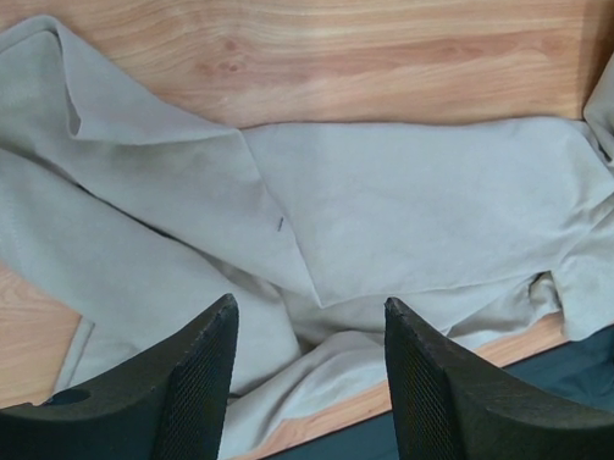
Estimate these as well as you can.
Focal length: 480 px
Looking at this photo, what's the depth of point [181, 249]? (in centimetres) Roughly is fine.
Looks like 25 centimetres.
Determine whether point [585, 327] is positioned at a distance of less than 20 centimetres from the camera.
No.
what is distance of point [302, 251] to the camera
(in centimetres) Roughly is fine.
About 30 centimetres.
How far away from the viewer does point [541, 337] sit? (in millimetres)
The camera is 421 millimetres from point [541, 337].
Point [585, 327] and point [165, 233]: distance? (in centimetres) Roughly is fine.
Around 35 centimetres, point to point.
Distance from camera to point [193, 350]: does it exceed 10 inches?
No.
